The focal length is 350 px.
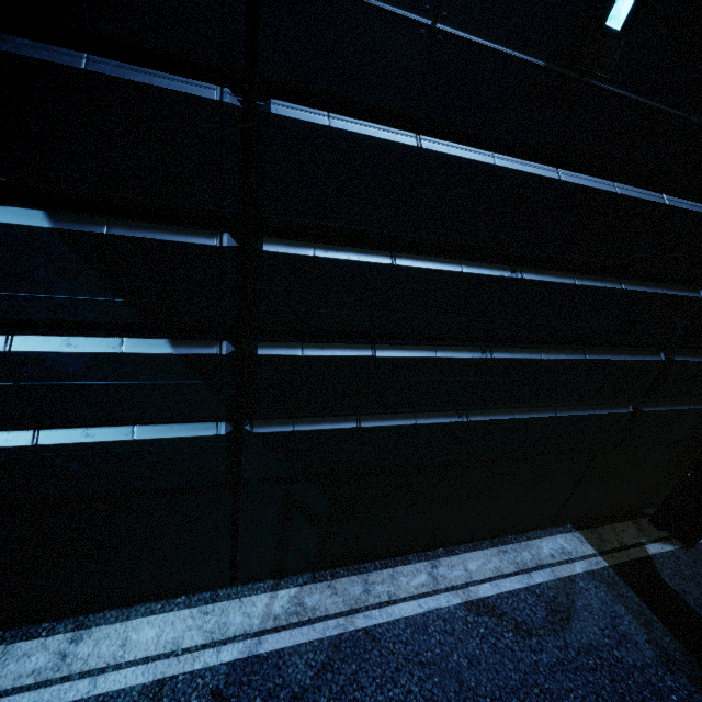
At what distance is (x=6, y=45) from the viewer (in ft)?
6.47

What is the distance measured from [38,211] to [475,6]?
350 centimetres

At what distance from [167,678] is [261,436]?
320 cm

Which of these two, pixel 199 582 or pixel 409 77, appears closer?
pixel 409 77

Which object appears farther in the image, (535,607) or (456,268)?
(535,607)

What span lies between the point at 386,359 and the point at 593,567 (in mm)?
6187

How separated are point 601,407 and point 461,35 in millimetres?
5115

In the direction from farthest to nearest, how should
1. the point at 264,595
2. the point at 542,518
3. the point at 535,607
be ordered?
the point at 542,518
the point at 535,607
the point at 264,595

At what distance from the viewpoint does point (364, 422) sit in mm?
4055

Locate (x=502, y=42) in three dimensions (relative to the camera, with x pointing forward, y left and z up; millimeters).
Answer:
(2816, -1219, 2478)

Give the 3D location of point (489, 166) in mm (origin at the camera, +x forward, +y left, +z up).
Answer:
(3039, -1201, 1600)

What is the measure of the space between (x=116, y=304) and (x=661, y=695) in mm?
8123

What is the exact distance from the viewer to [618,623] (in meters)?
5.54

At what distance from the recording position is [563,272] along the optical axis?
392cm

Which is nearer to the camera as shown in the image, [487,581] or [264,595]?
[264,595]

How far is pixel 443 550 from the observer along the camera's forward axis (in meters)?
6.19

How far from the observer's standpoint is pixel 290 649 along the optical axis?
454 cm

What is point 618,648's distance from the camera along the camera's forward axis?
5.21 m

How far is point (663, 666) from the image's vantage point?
201 inches

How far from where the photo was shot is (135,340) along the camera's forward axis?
2957 mm

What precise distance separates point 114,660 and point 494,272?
6.21 m

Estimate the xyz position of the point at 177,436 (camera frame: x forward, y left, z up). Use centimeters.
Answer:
(342, 169, -83)

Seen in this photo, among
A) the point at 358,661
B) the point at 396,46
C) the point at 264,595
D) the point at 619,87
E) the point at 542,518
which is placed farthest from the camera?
the point at 542,518
